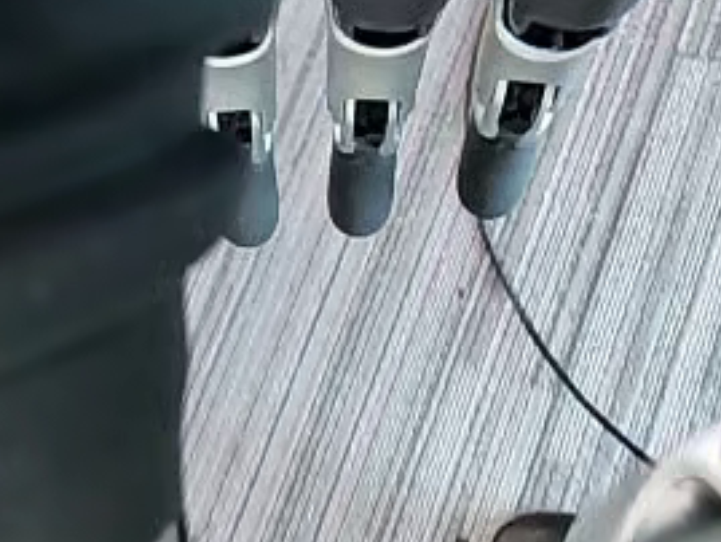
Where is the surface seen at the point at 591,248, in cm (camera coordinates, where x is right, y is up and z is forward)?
(16.8, 1.6, 60.7)

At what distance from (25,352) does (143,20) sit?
0.023 metres

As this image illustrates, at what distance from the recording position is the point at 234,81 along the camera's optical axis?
14.1 cm

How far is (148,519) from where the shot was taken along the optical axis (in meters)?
0.067

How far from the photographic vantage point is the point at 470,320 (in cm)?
60.8

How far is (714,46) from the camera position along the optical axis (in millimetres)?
628

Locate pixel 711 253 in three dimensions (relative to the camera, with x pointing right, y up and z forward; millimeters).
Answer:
(245, 11, 589)

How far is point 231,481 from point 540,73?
1.702ft

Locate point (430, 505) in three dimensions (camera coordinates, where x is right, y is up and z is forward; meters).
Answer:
(0.049, -0.168, 0.578)

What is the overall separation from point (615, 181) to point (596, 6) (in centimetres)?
52.0

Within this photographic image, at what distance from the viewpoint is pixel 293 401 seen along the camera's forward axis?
61.8cm

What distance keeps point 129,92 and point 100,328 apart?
0.055 feet

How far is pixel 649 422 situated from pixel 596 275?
0.359 ft

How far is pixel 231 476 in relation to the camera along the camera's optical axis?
0.612m

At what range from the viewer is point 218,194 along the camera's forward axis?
0.063m

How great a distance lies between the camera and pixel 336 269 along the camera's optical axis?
2.099 feet

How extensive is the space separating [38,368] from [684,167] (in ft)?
2.022

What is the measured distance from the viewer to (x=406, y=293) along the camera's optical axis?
62.4 centimetres
